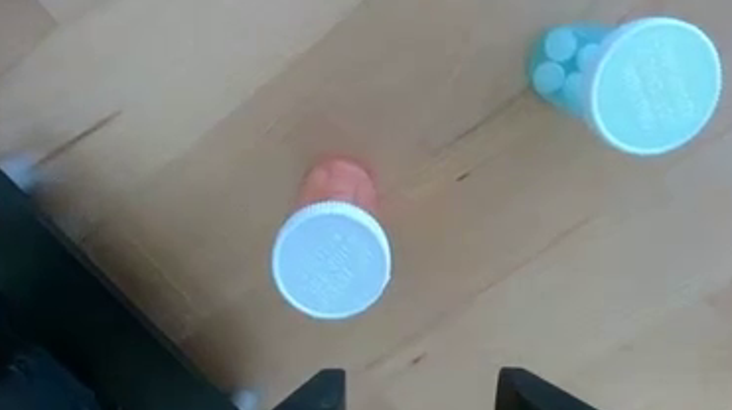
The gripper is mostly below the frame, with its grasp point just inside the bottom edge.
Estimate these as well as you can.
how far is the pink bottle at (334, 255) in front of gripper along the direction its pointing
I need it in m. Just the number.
0.04
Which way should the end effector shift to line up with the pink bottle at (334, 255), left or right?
left
